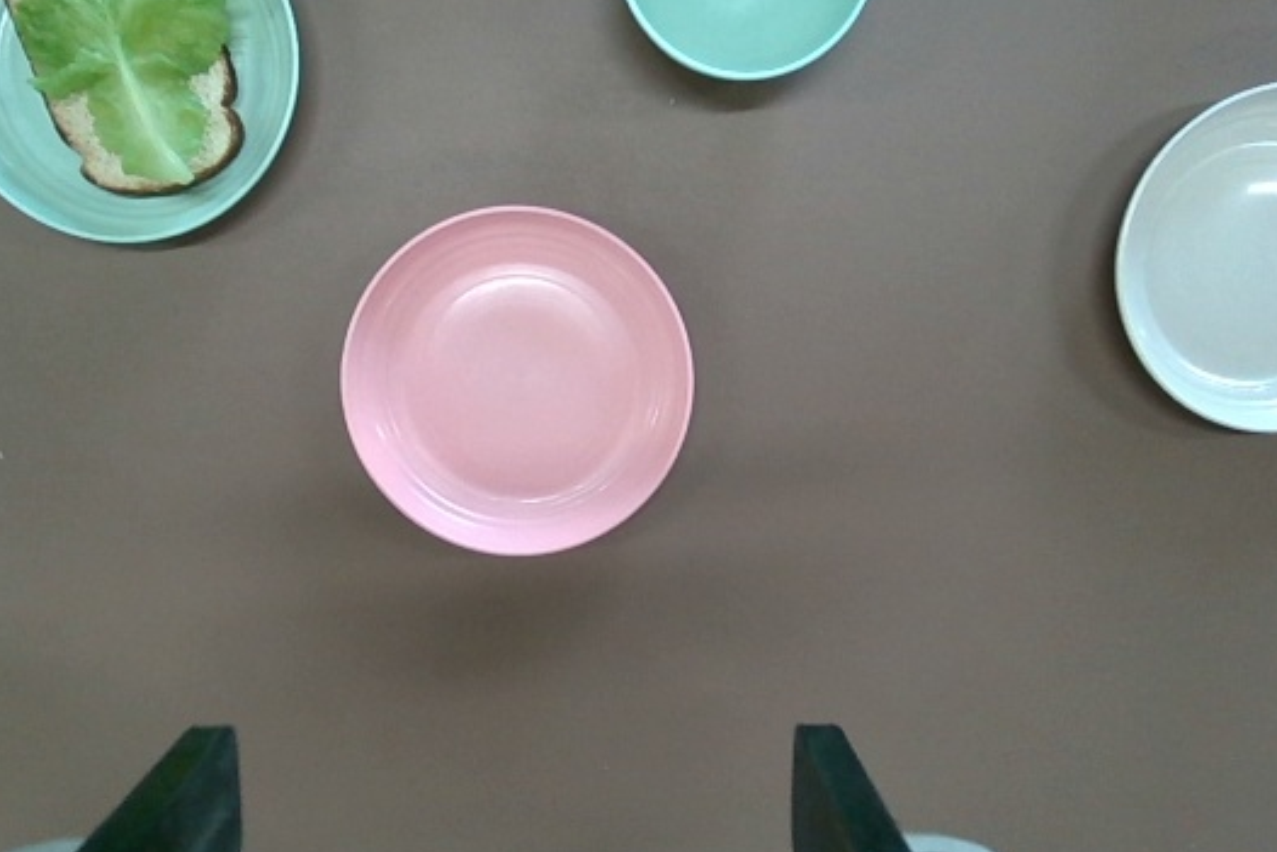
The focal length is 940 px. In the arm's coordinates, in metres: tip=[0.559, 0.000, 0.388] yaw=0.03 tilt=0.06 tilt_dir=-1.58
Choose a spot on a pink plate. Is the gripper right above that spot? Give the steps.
Pink plate: pixel (518, 370)
Where the gripper would land: (562, 401)
Error right in the picture ≈ -0.025 m
Error up in the picture ≈ 0.019 m
Picture right, in the arm's axes = (cos(yaw), sin(yaw)) = (cos(0.03), sin(0.03)) = (1.000, 0.030)
Picture up, in the arm's axes = (-sin(yaw), cos(yaw)) = (-0.030, 1.000)
Move = error right × picture right + error up × picture up = -0.025 × (1.000, 0.030) + 0.019 × (-0.030, 1.000) = (-0.026, 0.018) m
Goal = tip + move = (0.559, 0.000) + (-0.026, 0.018) = (0.533, 0.018) m
Length of the move = √((-0.026)² + 0.018²) = 0.032 m
Lined up (within 0.02 m)? 0.032 ≥ 0.02, so no
